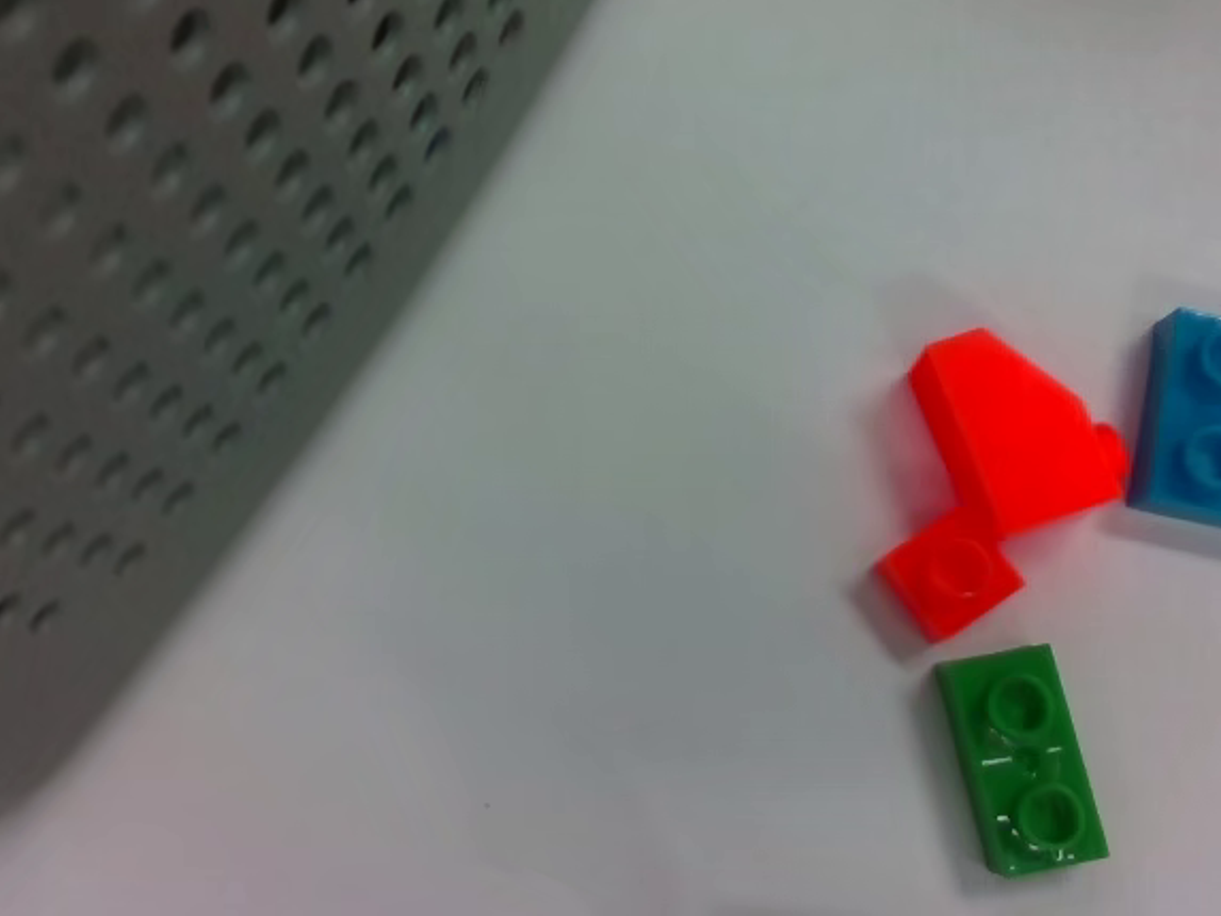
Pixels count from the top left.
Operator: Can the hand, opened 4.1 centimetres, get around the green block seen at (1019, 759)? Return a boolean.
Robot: True
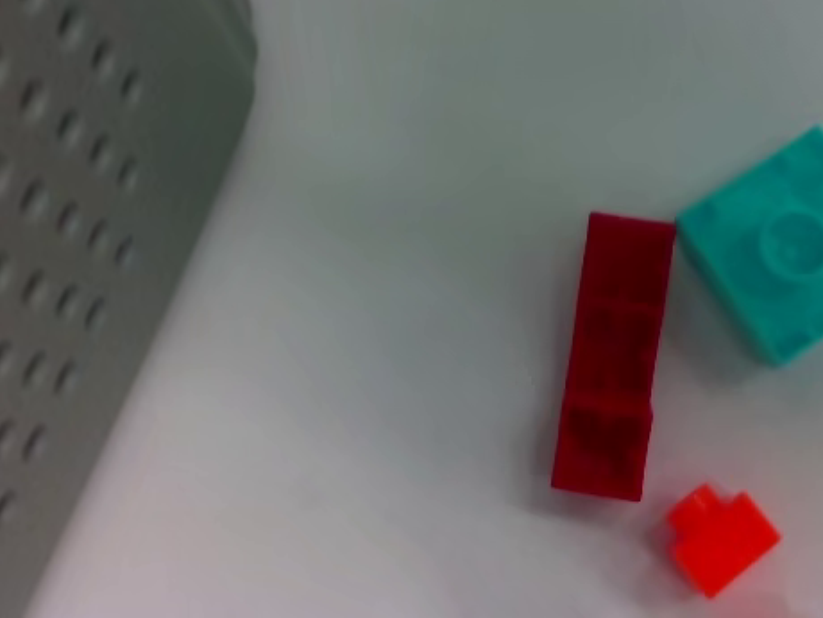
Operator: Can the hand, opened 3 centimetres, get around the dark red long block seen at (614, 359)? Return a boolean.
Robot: True
